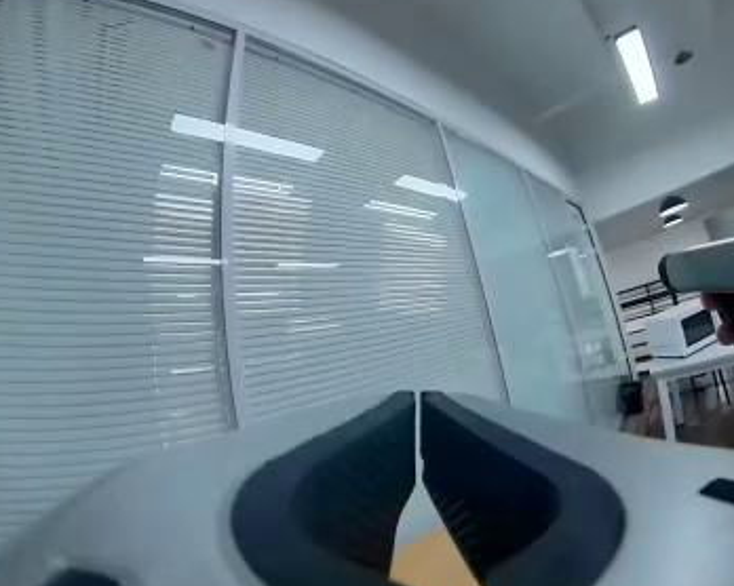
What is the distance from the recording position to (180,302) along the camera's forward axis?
68.6 centimetres

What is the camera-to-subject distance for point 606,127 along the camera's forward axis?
2691 mm

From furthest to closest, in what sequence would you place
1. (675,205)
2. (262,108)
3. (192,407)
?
(675,205)
(262,108)
(192,407)

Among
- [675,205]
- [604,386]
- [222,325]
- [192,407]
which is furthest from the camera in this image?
[675,205]

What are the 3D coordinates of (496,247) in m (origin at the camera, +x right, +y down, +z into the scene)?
(0.688, -0.231, 1.590)

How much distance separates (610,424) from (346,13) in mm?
3436

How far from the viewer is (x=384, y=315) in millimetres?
1037

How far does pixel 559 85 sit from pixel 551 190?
120.0 cm

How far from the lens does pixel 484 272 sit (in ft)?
4.75

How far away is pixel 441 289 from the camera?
1237 mm

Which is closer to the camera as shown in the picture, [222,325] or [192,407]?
[192,407]

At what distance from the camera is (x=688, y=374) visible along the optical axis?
1.13 metres

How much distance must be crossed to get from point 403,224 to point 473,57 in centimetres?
206.9

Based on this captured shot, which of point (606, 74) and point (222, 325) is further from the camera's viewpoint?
point (606, 74)

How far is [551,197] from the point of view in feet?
8.11

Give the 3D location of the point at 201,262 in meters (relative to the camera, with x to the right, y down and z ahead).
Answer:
(-0.395, -0.063, 0.731)

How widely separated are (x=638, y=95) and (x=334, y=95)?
2.72 metres

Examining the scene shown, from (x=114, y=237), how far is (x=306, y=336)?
1.686ft

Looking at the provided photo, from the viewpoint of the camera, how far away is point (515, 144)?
85.69 inches

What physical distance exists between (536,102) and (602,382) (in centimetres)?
282.1

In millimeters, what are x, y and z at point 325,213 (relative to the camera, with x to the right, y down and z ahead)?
(-133, -245, 981)

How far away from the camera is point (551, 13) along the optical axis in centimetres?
168.2

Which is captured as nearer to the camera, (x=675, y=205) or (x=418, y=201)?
(x=418, y=201)
